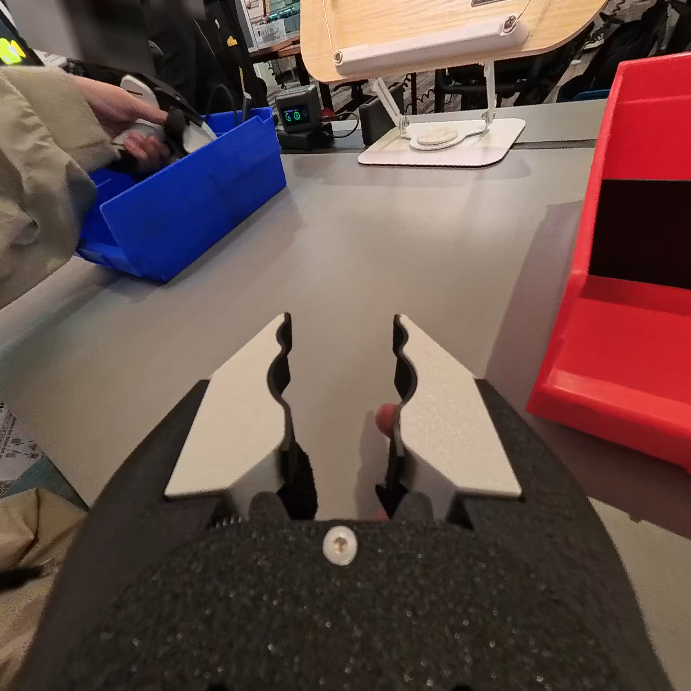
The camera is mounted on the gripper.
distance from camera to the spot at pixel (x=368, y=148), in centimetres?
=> 50.5
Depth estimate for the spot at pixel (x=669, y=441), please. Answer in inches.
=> 4.6
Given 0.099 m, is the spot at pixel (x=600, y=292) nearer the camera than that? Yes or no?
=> No.
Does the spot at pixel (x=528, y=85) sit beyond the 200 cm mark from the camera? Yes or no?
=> No.
